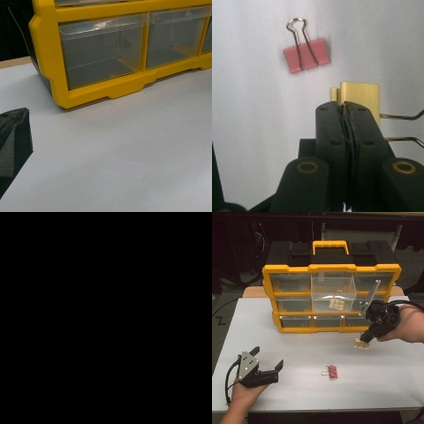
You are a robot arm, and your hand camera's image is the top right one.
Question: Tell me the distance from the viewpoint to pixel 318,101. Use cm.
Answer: The camera is 28.3 centimeters from pixel 318,101.

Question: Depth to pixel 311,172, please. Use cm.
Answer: It's roughly 7.4 centimeters from the lens.

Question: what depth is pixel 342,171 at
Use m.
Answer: Estimated at 0.085 meters.

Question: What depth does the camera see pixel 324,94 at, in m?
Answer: Approximately 0.282 meters.

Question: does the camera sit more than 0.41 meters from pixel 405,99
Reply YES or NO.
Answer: NO.

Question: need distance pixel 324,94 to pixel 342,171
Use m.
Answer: 0.200 meters or so.

